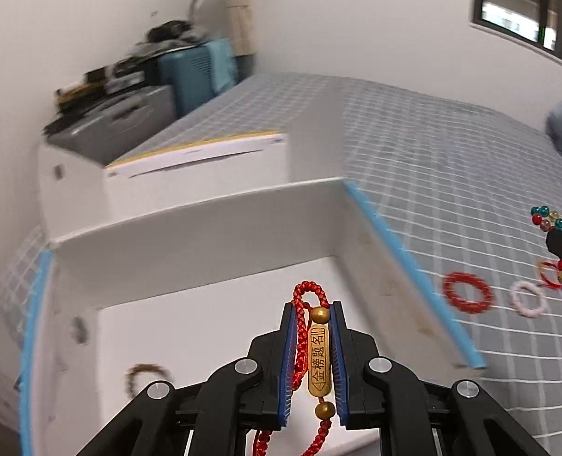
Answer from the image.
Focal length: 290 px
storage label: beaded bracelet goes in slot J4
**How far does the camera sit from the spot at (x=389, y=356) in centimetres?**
25.8 cm

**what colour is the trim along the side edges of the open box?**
the trim on the box's side edges is light blue.

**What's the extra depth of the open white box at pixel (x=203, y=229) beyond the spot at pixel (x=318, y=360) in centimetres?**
18.8 cm

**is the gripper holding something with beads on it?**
yes, it is

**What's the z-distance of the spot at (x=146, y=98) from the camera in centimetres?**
80.5 cm

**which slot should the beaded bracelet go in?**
the beaded bracelet should go in slot J4.

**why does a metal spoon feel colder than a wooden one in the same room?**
metal carries heat away from your hand faster than wood does.

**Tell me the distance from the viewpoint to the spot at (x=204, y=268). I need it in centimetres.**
32.0 cm

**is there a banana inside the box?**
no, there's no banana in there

